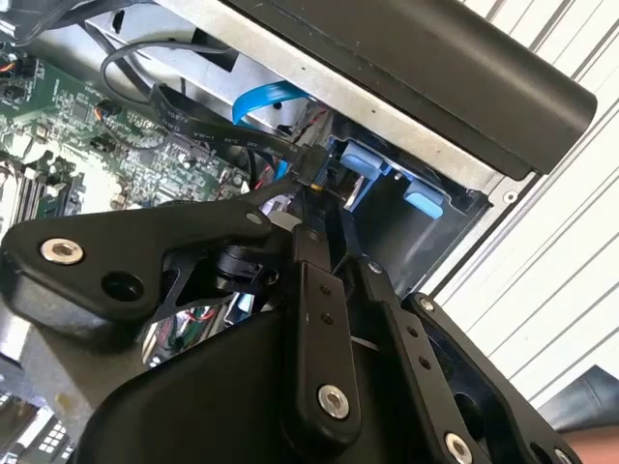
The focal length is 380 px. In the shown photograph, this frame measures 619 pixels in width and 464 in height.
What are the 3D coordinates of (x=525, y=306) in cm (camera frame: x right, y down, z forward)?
(20.4, 7.2, 35.6)

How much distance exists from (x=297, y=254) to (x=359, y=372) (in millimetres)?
38

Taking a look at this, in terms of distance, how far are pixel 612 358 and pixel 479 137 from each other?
0.560m

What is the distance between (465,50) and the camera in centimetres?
12.4

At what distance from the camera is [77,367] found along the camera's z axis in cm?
6.3

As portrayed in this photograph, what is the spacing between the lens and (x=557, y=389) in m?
0.399

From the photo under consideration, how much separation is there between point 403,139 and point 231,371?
0.331 feet

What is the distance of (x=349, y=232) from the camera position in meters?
0.144

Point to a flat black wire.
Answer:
(194, 120)

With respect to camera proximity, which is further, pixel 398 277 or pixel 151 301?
pixel 398 277

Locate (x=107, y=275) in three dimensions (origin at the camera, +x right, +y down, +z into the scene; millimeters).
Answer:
(-37, 8, 70)

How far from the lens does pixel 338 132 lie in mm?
155

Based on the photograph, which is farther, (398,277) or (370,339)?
(398,277)

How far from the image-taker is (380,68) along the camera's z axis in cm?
12.7

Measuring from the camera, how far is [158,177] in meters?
0.313

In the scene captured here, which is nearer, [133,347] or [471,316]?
[133,347]

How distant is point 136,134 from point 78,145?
0.052 meters

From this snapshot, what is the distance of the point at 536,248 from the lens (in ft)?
1.081
